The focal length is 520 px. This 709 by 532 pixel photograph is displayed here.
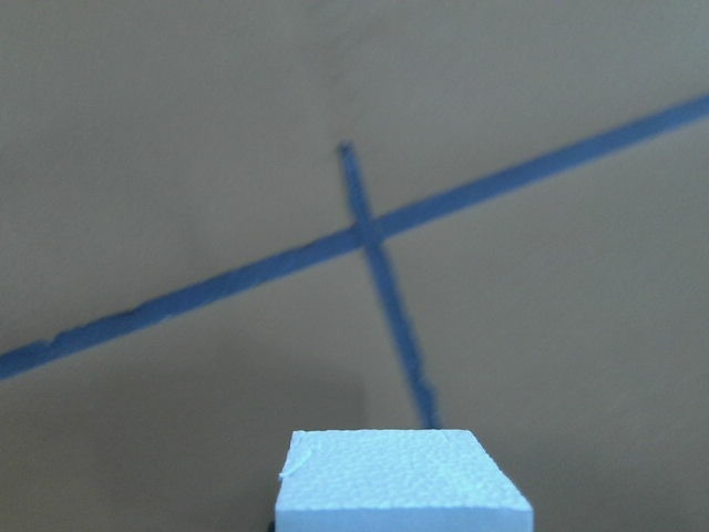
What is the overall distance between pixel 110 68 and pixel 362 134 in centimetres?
10.8

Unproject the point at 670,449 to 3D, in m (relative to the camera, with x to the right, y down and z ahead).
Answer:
(0.136, 0.078, 0.222)

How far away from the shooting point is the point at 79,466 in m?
0.207

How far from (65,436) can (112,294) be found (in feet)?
0.196

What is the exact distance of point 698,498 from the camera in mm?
221

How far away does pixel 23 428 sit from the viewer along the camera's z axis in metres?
0.206

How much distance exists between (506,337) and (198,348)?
0.422 feet

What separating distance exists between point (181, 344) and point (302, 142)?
0.320ft

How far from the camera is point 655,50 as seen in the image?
0.231m

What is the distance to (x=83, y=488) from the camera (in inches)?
8.13

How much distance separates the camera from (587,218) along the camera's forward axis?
8.84 inches

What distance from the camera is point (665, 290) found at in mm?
225

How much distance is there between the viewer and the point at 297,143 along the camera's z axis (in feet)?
0.711

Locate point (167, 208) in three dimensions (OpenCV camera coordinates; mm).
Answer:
(-77, -25, 212)

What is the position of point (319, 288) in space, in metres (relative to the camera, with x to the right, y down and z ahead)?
(-0.015, 0.008, 0.215)

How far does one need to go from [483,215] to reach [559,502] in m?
0.126

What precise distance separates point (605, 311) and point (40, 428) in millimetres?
240

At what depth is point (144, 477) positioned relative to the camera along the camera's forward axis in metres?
0.208
